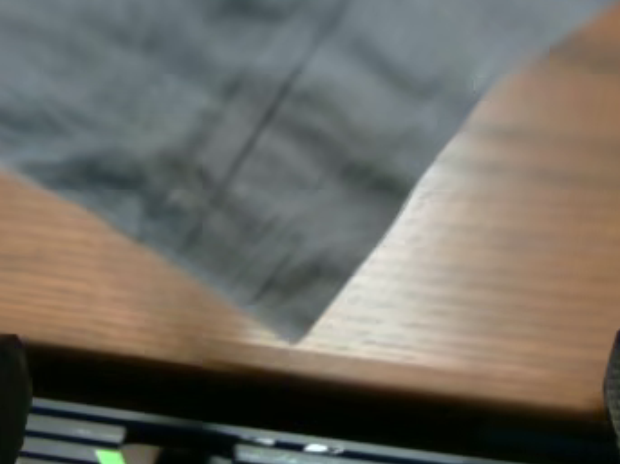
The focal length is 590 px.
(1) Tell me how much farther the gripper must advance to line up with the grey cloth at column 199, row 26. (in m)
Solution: about 0.075 m
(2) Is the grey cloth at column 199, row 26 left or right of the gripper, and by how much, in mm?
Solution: 28 mm left
